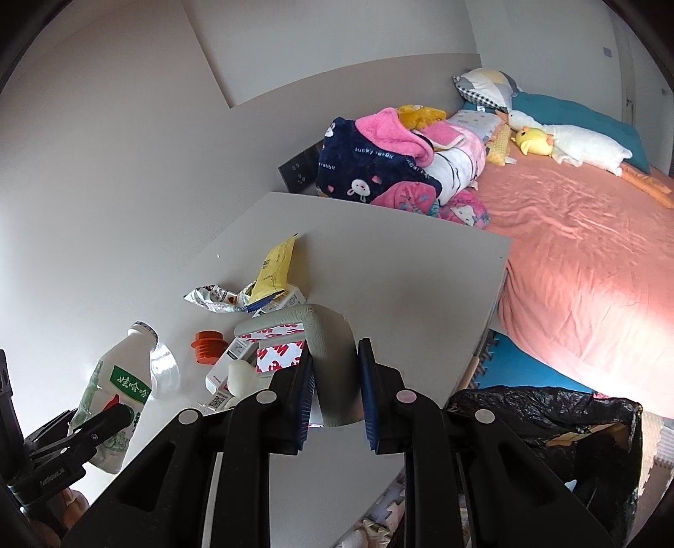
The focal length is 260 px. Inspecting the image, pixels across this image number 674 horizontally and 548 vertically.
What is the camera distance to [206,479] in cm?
5.2

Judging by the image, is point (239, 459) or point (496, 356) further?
point (496, 356)

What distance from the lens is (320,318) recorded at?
114 mm

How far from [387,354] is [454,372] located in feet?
0.210

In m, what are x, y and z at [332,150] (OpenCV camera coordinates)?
(-0.010, -0.297, 0.527)

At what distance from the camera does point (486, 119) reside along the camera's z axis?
3.298 feet

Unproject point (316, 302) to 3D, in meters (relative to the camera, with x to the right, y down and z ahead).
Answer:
(-0.024, 0.021, 0.295)

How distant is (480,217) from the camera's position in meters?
0.584

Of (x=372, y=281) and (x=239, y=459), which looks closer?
(x=239, y=459)

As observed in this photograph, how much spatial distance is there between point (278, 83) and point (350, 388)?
62.2 cm

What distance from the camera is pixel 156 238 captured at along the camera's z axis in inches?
15.44

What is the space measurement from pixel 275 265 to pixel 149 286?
0.314 metres

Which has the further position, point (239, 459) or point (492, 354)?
point (492, 354)

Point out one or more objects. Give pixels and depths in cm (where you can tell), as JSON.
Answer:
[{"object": "grey L-shaped foam corner guard", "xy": [333, 337], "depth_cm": 11.1}, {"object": "black-lined bin", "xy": [548, 417]}]

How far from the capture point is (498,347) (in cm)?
86.3

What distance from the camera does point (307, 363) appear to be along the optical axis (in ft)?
0.335

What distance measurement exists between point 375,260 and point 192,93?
0.455 meters

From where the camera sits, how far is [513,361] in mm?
801
